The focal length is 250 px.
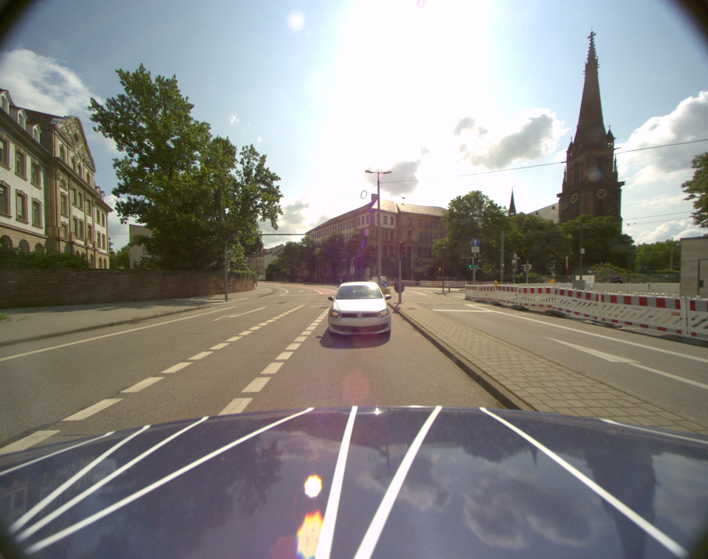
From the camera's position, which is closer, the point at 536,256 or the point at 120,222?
the point at 120,222

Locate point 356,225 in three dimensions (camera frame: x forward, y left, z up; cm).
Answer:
(7101, -20, 1617)

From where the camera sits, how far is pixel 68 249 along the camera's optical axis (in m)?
31.1

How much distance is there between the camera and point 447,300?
717 inches

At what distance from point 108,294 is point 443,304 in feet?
71.2

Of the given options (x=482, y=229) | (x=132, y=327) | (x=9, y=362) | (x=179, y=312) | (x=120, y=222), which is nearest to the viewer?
(x=9, y=362)

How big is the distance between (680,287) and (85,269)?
96.2 feet

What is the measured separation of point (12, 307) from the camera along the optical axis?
1318 cm

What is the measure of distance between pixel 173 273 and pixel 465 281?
47.8 m

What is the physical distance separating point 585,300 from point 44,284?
2616 centimetres

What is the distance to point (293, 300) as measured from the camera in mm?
19605

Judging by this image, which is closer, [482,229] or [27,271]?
[27,271]

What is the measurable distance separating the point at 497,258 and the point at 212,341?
54.7 meters

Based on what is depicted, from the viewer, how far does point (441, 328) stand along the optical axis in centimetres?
722

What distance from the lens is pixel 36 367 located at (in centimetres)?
522

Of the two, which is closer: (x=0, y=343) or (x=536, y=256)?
(x=0, y=343)

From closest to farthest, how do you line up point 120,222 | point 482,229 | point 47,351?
1. point 47,351
2. point 120,222
3. point 482,229

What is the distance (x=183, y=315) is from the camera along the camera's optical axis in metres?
12.8

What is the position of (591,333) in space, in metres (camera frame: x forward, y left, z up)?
(7.38, -7.00, -1.52)

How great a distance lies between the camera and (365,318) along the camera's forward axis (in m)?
5.98

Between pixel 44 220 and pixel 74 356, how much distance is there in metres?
36.3

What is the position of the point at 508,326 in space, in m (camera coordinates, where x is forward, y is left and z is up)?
(8.37, -5.15, -1.48)

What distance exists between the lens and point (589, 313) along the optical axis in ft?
40.0
